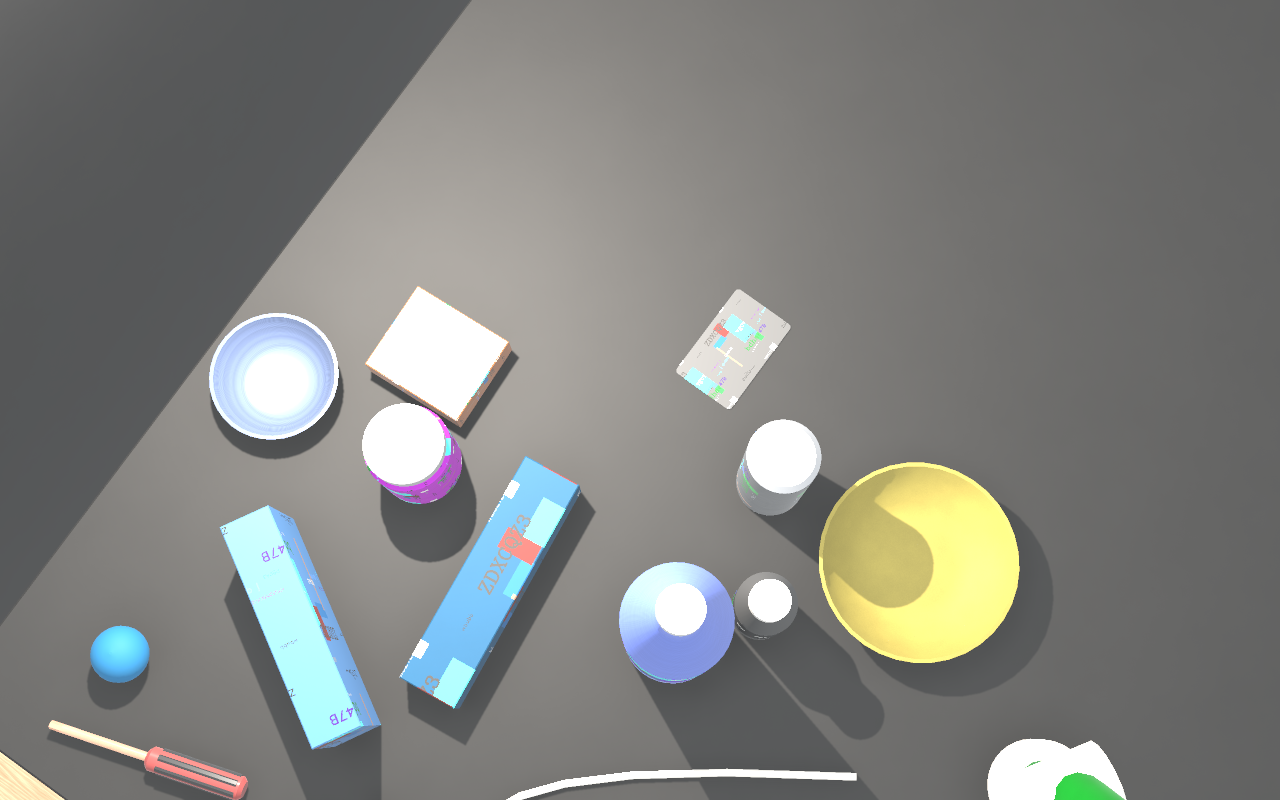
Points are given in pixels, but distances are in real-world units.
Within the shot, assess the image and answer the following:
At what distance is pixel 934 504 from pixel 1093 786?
26.2 cm

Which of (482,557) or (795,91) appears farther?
(795,91)

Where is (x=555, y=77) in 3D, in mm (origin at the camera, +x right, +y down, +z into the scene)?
(-70, -268, 1289)

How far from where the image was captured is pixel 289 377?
1.24m

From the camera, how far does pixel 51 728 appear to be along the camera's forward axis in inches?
46.26

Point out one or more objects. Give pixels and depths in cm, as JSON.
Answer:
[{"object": "bottle", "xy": [764, 605], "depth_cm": 109.2}, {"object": "ball", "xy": [119, 654], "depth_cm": 115.6}]

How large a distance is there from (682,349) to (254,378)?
13.47 inches

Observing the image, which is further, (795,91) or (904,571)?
(795,91)

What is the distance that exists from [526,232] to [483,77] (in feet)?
0.46

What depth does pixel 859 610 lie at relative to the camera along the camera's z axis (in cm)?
118.8

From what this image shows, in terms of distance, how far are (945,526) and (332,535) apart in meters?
0.48

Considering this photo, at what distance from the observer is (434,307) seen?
1220 mm

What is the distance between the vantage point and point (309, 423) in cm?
120.2

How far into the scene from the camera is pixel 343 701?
1.11 metres

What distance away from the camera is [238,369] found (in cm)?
123.1

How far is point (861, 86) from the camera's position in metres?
1.29

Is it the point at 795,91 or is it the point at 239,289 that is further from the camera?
the point at 239,289

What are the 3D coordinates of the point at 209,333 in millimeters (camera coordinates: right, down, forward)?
(-453, -70, 1630)
